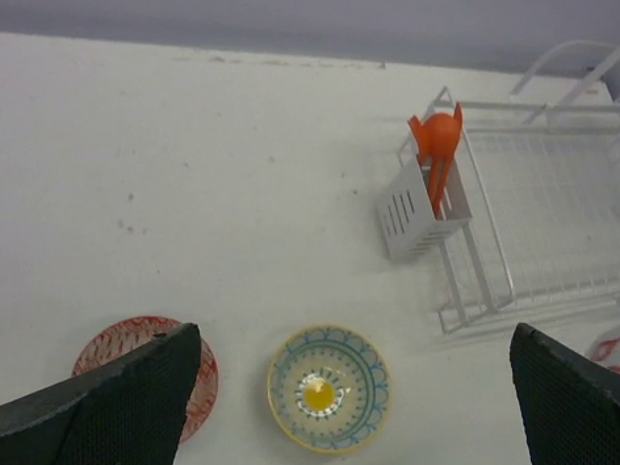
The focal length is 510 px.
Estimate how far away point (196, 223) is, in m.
0.554
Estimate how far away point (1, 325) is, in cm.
45.7
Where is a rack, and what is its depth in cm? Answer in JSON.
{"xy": [572, 234], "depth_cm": 75.5}
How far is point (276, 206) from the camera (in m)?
0.596
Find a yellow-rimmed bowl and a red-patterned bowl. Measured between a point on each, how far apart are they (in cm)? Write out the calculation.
Yellow-rimmed bowl: pixel (326, 377), depth ≈ 53.7 cm
Red-patterned bowl: pixel (130, 332), depth ≈ 45.3 cm
Offset across the image ≈ 17.6 cm
Depth offset = 53.7 - 45.3 = 8.4 cm
Straight-line distance = sqrt(offset across the image^2 + depth offset^2) = sqrt(17.6^2 + 8.4^2) = 19.5 cm
